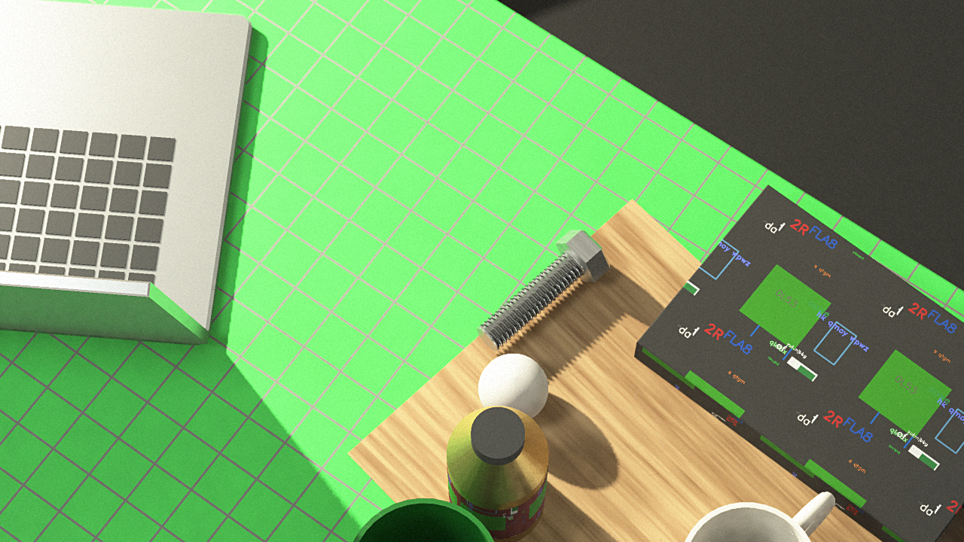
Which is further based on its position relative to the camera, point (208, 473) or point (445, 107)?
point (445, 107)

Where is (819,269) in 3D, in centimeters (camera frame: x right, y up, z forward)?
(20.9, 0.1, 134.4)

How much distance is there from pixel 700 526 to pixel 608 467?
0.359ft

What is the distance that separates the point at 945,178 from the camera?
2.24 m

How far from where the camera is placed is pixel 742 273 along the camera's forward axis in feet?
4.41

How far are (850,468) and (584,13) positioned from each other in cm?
109.5

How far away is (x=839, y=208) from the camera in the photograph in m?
2.23

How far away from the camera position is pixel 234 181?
140.1cm

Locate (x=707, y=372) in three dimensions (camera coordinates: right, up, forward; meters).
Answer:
(0.137, -0.062, 1.319)

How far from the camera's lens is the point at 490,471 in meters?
1.21

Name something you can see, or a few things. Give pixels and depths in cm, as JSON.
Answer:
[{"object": "bolt", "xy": [547, 287], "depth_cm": 134.4}]

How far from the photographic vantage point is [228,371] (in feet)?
4.43

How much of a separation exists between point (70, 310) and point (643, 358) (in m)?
0.35

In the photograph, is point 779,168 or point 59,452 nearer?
point 59,452

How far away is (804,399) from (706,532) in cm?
11.0

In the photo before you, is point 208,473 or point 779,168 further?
point 779,168

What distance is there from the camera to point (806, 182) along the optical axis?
7.340 feet

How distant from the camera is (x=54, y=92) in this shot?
1.41m
